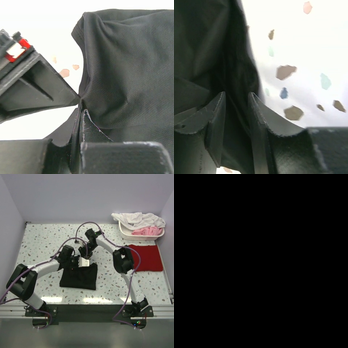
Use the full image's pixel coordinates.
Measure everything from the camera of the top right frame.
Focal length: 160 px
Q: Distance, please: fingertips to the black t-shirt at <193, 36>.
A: About 7.7cm from the black t-shirt at <193, 36>.
